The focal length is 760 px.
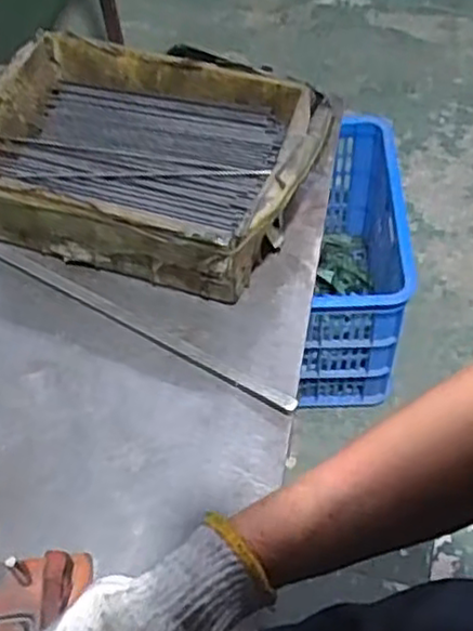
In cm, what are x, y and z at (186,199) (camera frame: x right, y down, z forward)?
(-3.8, -8.8, 57.9)

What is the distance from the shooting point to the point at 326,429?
4.197 ft

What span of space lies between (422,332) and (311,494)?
1.074 meters

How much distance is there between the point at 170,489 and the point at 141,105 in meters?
0.326

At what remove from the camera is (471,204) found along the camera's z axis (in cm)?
155.2

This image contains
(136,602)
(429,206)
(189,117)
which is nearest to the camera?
(136,602)

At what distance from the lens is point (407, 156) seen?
1656 millimetres

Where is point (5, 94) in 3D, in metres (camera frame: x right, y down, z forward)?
(-0.184, -0.176, 0.618)

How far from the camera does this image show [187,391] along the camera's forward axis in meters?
0.520

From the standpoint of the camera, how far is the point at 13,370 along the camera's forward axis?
0.537 meters

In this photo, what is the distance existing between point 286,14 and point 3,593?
189.0cm

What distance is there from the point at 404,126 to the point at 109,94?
119.0 centimetres

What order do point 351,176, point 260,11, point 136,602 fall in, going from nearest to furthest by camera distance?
point 136,602 → point 351,176 → point 260,11

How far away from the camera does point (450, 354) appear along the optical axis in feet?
4.451

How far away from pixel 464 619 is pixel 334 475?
0.615 feet

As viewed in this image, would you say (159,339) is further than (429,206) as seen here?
No

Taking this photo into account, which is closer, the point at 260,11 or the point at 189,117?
the point at 189,117

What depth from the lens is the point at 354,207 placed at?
1.441 meters

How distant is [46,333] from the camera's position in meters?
0.552

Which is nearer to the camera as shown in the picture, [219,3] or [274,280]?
[274,280]

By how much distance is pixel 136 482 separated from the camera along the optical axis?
1.582ft

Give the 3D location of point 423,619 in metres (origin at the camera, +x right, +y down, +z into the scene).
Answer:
(0.123, 0.200, 0.487)

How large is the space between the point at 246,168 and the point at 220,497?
10.03 inches
